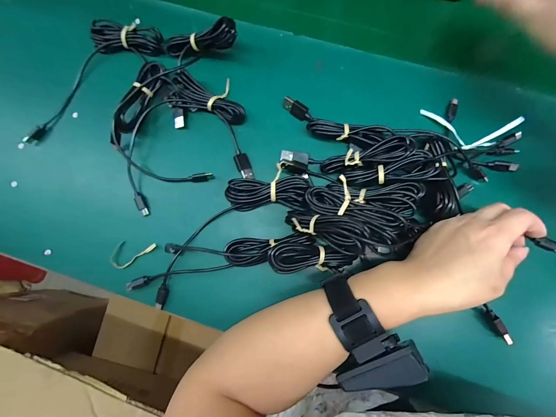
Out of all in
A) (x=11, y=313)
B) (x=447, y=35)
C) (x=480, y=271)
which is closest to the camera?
(x=480, y=271)

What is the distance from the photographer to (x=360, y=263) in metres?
0.289

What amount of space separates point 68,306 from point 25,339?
1.224ft

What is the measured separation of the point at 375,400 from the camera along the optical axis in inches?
11.66

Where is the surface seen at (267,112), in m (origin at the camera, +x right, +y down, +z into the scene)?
(-0.013, -0.113, 0.323)

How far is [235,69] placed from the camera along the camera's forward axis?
0.323 metres

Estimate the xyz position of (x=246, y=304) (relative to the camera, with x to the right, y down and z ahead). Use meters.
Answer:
(-0.034, 0.107, 0.305)

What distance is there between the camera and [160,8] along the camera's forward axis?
1.142 feet

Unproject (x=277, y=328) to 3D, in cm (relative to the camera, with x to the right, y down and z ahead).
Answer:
(0.0, 10.4, 23.9)

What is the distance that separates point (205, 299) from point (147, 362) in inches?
26.00

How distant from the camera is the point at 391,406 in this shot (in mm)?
265

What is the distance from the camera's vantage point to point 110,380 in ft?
2.227

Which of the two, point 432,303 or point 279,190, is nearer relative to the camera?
point 432,303

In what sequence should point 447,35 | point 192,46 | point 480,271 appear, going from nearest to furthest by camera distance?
1. point 480,271
2. point 192,46
3. point 447,35

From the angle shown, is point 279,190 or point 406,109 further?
point 406,109

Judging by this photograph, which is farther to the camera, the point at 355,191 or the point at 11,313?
the point at 11,313

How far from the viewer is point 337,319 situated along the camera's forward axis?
0.219 m

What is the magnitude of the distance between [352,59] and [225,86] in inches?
5.94

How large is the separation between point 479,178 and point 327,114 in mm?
178

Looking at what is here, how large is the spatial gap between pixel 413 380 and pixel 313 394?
173 millimetres

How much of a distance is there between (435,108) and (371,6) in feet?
0.621

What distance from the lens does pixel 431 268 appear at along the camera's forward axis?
224mm

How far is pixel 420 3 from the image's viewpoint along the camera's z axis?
36.1 cm
